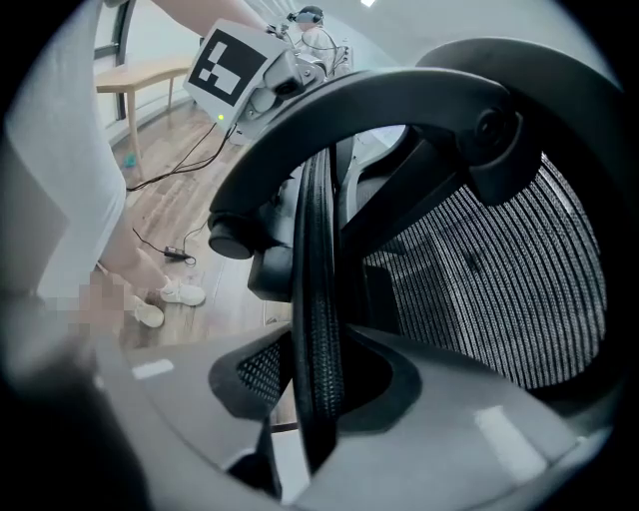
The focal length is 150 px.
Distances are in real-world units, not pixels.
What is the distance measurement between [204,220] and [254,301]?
0.675 meters

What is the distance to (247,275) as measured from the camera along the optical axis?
926 mm

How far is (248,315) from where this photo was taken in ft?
2.700

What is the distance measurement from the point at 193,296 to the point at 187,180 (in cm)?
95.7

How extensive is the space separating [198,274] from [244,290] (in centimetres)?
29.8

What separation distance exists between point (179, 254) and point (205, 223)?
0.283 metres

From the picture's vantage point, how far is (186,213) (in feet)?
2.760

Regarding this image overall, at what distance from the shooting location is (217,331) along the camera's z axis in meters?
0.687

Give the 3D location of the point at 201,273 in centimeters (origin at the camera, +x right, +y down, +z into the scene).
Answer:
(-71.6, 13.2, 76.5)

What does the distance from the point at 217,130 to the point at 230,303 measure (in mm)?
2004

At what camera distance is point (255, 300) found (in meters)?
0.886

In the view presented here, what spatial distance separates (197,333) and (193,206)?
0.867 metres

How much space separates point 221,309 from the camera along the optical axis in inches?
29.57

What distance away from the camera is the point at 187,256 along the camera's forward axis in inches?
29.53

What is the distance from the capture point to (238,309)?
0.806m

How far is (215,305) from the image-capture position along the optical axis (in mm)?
741

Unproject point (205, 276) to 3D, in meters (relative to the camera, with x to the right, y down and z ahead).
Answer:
(-0.691, 0.150, 0.772)

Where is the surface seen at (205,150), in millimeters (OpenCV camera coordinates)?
(-1165, -1031, 1131)
